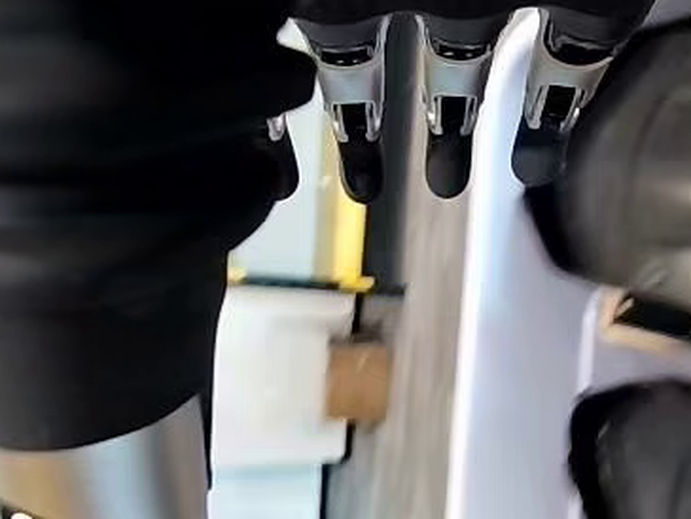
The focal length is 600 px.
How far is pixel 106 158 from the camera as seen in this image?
2.26 inches

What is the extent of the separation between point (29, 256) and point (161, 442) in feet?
0.099

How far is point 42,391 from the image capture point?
6.8 cm

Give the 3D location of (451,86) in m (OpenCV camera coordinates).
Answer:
(0.027, -0.044, 0.152)

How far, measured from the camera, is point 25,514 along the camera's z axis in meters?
0.078

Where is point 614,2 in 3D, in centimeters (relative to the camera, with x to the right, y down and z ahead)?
(3.9, -3.7, 8.4)

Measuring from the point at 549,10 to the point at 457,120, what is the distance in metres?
0.048

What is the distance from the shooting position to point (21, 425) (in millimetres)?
70

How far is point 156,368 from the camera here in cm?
7.2

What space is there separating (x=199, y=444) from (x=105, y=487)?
0.041ft

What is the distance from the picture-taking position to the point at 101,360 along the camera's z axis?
6.8 centimetres

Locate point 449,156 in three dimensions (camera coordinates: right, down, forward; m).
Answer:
(0.030, -0.030, 0.172)

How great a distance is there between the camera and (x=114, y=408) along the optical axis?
2.80 inches

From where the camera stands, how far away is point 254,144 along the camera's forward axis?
0.225 ft

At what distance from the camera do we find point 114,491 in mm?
76
